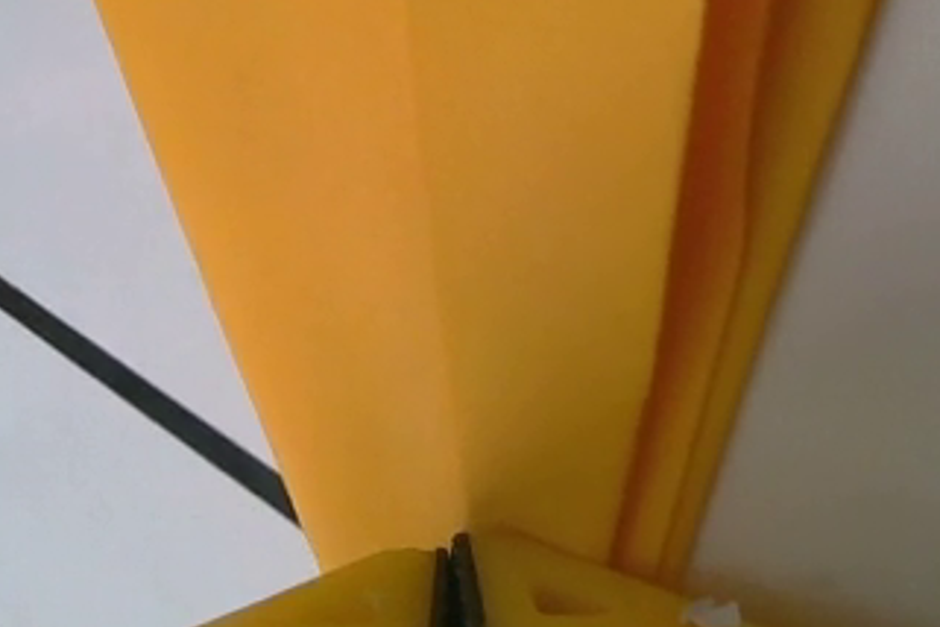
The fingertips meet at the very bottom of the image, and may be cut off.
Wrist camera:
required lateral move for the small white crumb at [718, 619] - Right
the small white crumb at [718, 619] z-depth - 3 in
